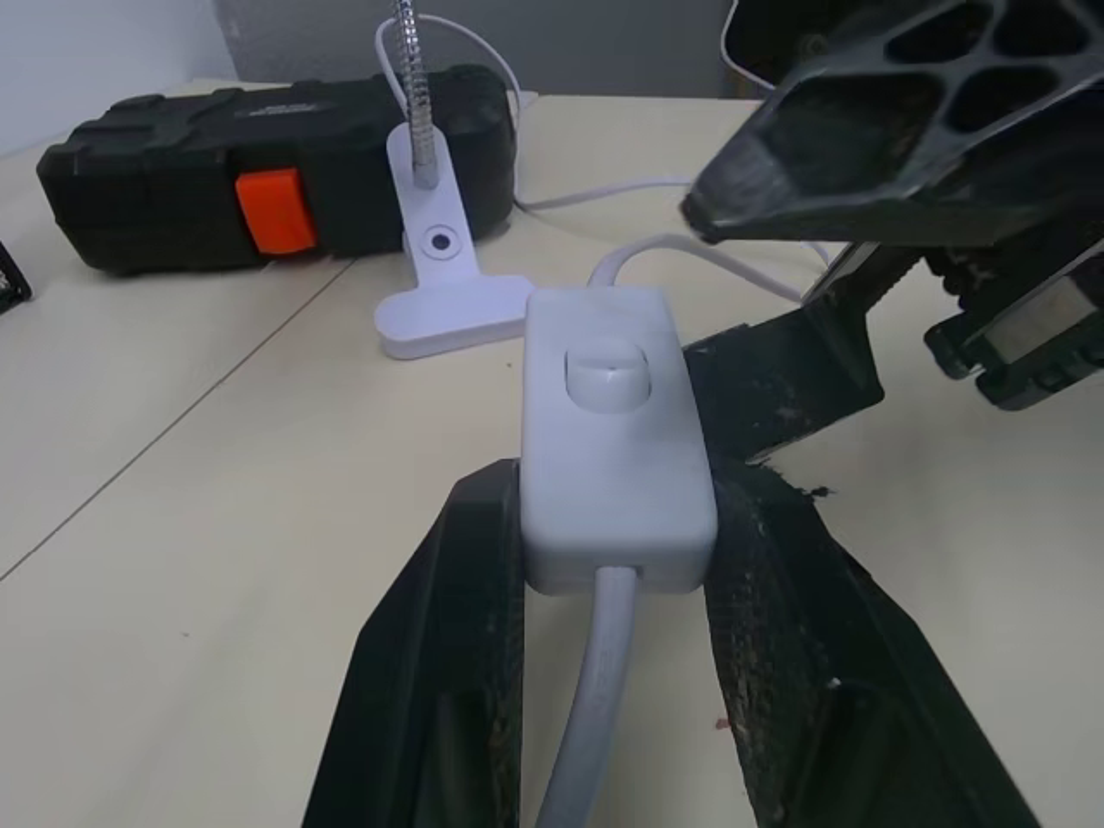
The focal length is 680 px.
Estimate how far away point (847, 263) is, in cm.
13.7
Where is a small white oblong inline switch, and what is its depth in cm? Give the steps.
Pixel: (608, 378)
Opposite edges: (566, 375), (649, 375)
Span in pixels = 649 - 566 = 83 px
Real span ≈ 1.1 cm
Distance = focal length × real span / span in pixels = 680 × 1.1 / 83 = 9.0 cm
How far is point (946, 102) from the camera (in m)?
0.063
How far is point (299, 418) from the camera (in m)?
0.269
